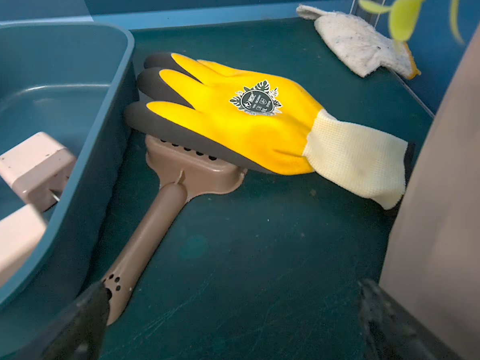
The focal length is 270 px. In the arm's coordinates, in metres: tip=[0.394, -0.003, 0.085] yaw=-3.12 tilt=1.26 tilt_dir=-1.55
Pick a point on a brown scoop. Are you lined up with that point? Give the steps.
Brown scoop: pixel (151, 229)
Going straight down, the gripper lands at: (228, 354)
Offset right in the picture ~ -0.054 m
Offset up in the picture ~ 0.064 m
Picture right, in the arm's axes = (cos(yaw), sin(yaw)) = (cos(-3.12), sin(-3.12)) = (-1.000, -0.022)
Picture up, in the arm's axes = (-sin(yaw), cos(yaw)) = (0.022, -1.000)
Move = offset right * picture right + offset up * picture up = -0.054 * (-1.000, -0.022) + 0.064 * (0.022, -1.000) = (0.055, -0.063) m
Target = tip + move = (0.394, -0.003) + (0.055, -0.063) = (0.449, -0.066) m
Distance to move = sqrt(0.055**2 + (-0.063)**2) = 0.084 m
Lined up (within 0.02 m)? 0.084 >= 0.02, so no
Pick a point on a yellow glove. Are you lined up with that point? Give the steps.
Yellow glove: pixel (239, 107)
Going straight down, the gripper lands at: (228, 354)
Offset right in the picture ~ 0.007 m
Offset up in the picture ~ 0.147 m
Picture right, in the arm's axes = (cos(yaw), sin(yaw)) = (cos(-3.12), sin(-3.12)) = (-1.000, -0.022)
Picture up, in the arm's axes = (-sin(yaw), cos(yaw)) = (0.022, -1.000)
Move = offset right * picture right + offset up * picture up = 0.007 * (-1.000, -0.022) + 0.147 * (0.022, -1.000) = (-0.004, -0.147) m
Target = tip + move = (0.394, -0.003) + (-0.004, -0.147) = (0.390, -0.150) m
Distance to move = sqrt((-0.004)**2 + (-0.147)**2) = 0.147 m
Lined up (within 0.02 m)? 0.147 >= 0.02, so no
